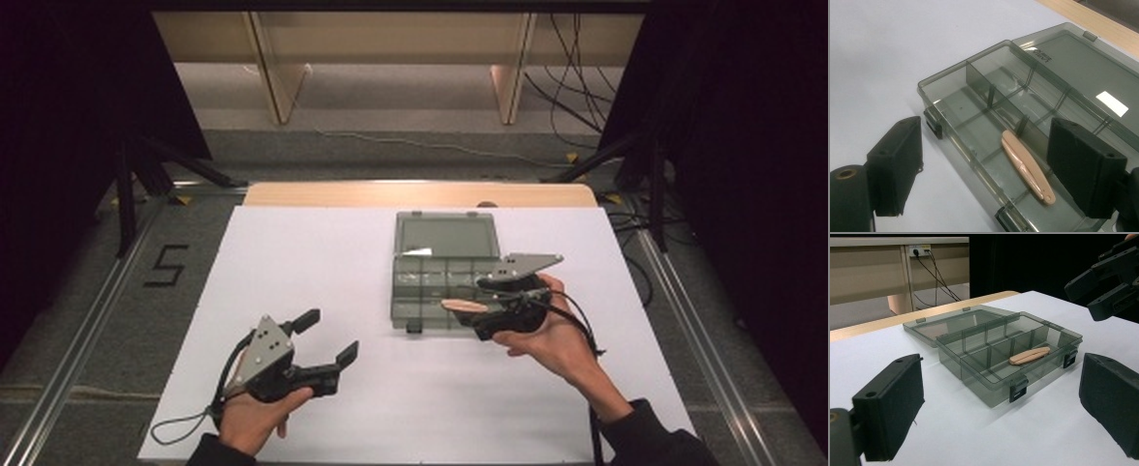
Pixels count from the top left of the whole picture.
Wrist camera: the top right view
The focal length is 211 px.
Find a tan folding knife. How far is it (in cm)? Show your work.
Location: (1027, 167)
Edge pixels: (1003, 132), (1053, 203)
Span in the image = sqrt((1053 - 1003)^2 + (203 - 132)^2) = 87 px
True span: about 8.0 cm
Depth = focal length * true span / span in the image = 211 * 8.0 / 87 = 19.4 cm
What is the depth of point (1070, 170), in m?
0.084
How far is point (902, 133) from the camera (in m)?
0.082
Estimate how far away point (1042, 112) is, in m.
0.247
